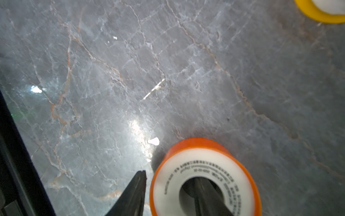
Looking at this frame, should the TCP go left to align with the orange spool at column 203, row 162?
no
